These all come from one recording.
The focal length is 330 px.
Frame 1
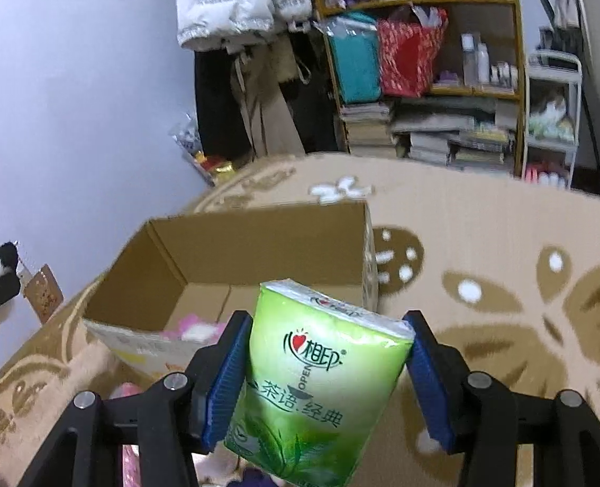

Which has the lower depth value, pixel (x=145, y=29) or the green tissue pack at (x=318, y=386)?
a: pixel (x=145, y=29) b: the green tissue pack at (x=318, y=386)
b: the green tissue pack at (x=318, y=386)

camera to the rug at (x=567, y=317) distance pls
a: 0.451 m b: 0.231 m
b: 0.231 m

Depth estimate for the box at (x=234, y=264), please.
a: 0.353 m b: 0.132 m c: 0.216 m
a: 0.353 m

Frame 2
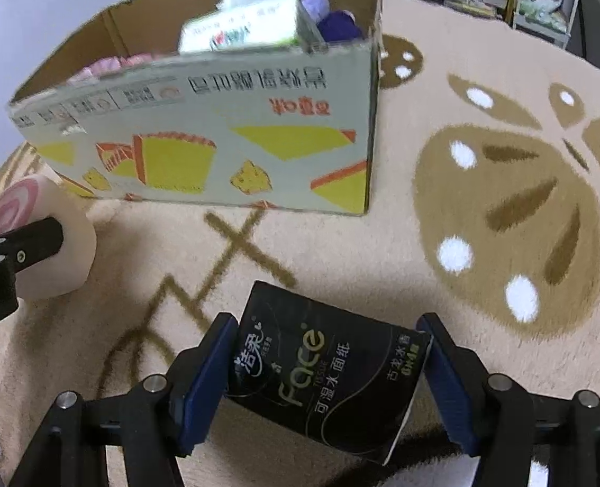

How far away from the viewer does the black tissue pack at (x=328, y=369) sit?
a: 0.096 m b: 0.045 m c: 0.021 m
a: 0.096 m

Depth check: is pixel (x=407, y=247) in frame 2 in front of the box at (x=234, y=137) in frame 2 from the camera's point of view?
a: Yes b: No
b: No

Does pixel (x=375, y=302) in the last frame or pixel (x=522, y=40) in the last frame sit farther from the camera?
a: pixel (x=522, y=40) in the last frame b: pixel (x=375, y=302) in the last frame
a: pixel (x=522, y=40) in the last frame

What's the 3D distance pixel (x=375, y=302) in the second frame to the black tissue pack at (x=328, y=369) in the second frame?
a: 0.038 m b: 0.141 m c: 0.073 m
c: 0.073 m

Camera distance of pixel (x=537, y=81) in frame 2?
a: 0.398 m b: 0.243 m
b: 0.243 m

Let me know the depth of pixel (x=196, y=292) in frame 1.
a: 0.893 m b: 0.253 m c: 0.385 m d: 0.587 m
c: 0.385 m

